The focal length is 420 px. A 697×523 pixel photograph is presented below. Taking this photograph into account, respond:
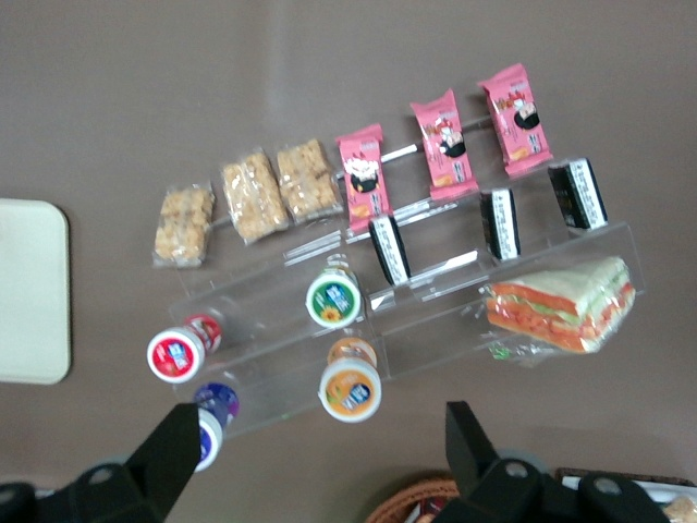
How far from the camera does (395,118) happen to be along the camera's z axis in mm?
565

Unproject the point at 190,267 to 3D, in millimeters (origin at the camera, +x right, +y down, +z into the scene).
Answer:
(-232, 8, 596)

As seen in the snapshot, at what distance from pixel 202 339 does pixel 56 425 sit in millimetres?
368

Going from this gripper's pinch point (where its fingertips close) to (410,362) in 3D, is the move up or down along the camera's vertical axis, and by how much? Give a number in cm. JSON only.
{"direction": "down", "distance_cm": 9.1}

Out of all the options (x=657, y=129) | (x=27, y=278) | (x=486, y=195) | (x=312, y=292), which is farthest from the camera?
(x=27, y=278)

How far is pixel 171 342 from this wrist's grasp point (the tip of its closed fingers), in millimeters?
334

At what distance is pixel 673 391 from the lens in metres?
0.60

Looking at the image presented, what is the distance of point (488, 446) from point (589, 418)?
617 millimetres

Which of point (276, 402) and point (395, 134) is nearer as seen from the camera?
point (395, 134)

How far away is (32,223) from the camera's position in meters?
0.59

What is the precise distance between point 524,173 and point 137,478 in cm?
52.0

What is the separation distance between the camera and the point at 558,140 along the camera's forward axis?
0.56 metres

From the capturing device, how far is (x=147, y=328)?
0.61 m

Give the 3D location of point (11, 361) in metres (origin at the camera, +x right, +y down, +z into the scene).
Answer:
(-0.509, 0.147, 0.619)

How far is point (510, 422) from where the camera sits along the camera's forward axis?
0.61 metres

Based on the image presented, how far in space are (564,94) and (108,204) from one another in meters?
0.65

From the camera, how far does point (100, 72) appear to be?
1.863ft

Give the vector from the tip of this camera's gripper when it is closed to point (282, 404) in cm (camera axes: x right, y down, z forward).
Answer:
(-9.5, 15.7, 46.4)

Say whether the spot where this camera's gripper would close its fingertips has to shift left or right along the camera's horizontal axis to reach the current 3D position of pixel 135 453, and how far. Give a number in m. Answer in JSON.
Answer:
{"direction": "left", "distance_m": 0.045}

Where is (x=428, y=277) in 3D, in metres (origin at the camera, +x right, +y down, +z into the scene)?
(0.105, 0.021, 0.589)

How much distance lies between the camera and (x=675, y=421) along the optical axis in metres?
0.61

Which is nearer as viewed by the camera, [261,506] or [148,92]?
[148,92]

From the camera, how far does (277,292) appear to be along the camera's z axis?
0.60 meters

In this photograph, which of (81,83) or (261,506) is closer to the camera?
(81,83)

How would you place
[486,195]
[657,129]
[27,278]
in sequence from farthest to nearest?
[27,278], [657,129], [486,195]

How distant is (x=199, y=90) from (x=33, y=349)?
0.45 meters

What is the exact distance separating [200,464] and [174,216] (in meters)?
0.32
